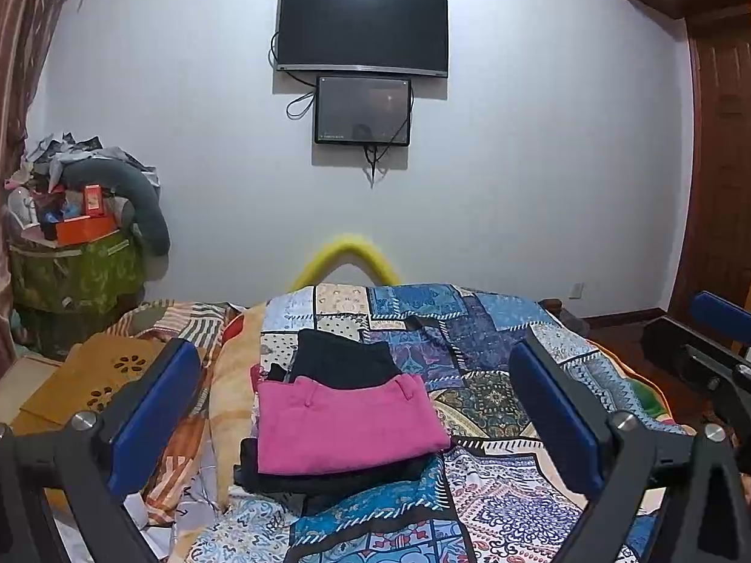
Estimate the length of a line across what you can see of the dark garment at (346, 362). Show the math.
Real span: about 18.6 cm
Opposite edges: (294, 354), (398, 371)
Span in the image = sqrt((398 - 294)^2 + (371 - 354)^2) = 105 px
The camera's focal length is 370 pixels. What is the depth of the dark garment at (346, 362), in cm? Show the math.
Distance from the camera = focal length * real span / span in the image = 370 * 18.6 / 105 = 65.5 cm
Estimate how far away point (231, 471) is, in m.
0.452
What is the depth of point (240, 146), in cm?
157.7
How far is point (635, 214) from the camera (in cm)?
174.2
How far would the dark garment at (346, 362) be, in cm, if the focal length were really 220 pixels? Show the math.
Distance from the camera = focal length * real span / span in the image = 220 * 18.6 / 105 = 39.0 cm
